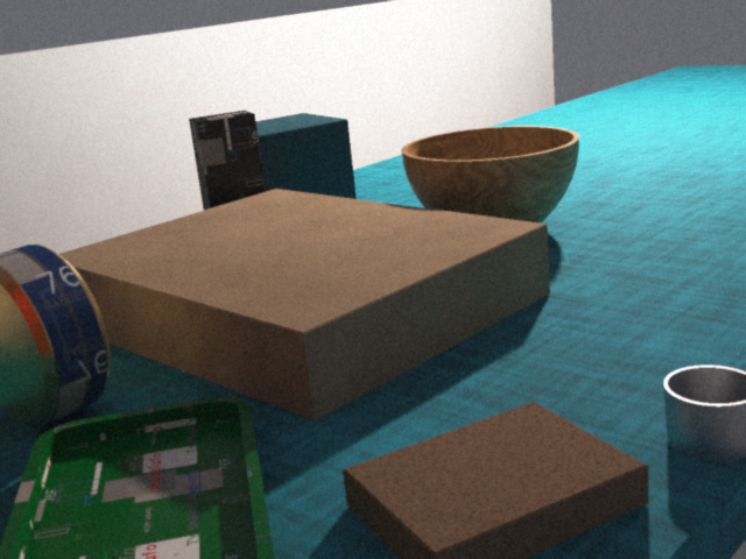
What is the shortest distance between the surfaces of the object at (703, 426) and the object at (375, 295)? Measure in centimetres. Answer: 13.4 cm
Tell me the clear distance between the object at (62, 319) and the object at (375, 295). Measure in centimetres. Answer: 4.9 cm
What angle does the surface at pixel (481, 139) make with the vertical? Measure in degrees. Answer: 5 deg
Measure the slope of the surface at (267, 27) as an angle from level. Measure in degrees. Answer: 90 deg
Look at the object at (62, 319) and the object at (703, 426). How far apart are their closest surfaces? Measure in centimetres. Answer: 25.1 cm
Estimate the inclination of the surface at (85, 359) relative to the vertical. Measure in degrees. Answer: 6 deg
